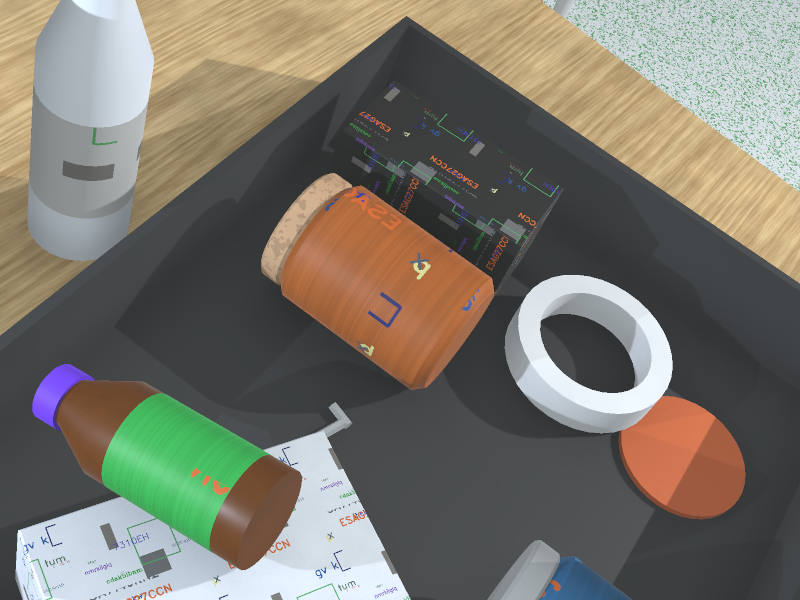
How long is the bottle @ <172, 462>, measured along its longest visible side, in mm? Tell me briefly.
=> About 135 mm.
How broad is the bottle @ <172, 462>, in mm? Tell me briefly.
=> roughly 50 mm
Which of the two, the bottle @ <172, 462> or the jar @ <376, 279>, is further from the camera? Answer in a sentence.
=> The jar is farther.
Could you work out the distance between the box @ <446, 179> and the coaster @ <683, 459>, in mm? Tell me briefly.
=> Around 230 mm, point to point.
